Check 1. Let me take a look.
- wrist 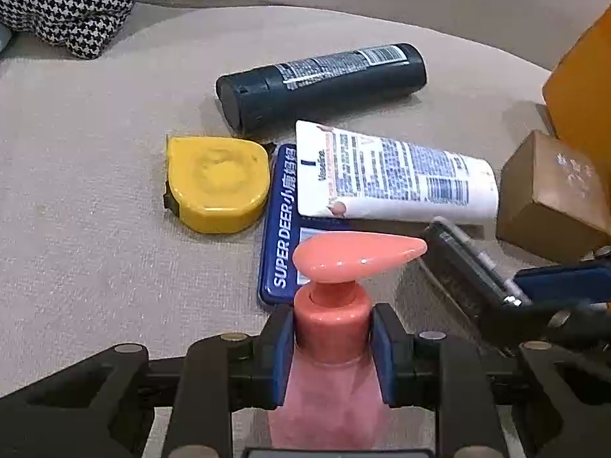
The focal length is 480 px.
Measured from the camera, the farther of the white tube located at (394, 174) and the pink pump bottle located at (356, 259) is the white tube.
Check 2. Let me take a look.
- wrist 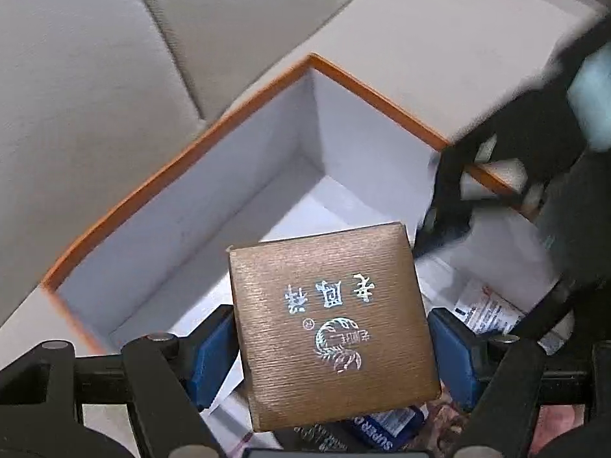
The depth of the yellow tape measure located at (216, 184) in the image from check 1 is 222 millimeters.
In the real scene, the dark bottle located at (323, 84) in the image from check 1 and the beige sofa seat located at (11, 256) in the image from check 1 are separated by 187 millimeters, point to point.
